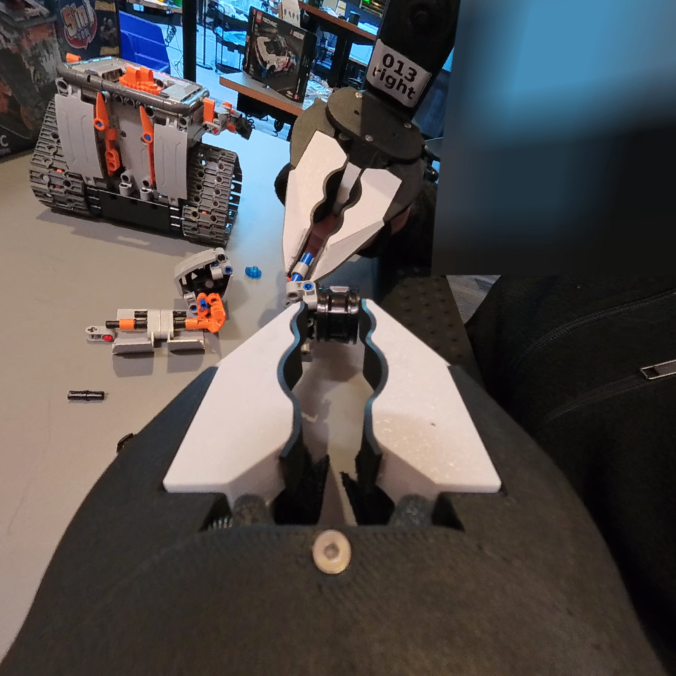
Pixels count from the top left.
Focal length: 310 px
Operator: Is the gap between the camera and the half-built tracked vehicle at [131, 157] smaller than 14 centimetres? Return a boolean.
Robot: false
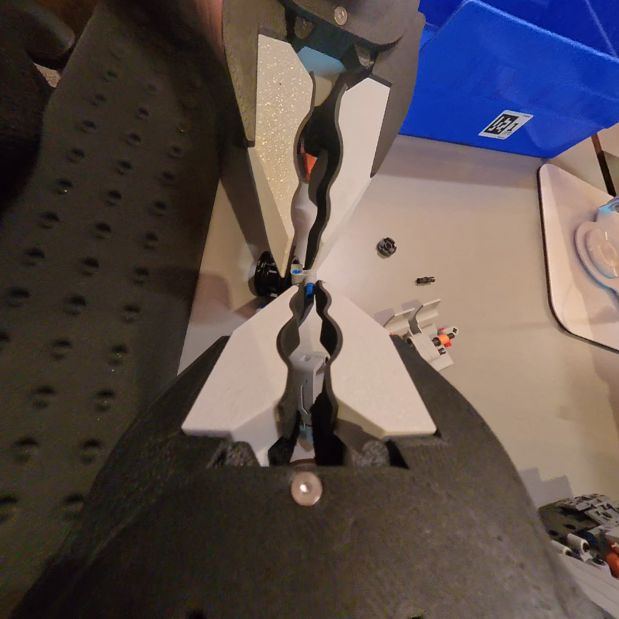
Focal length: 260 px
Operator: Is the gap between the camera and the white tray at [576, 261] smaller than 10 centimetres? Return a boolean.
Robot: false
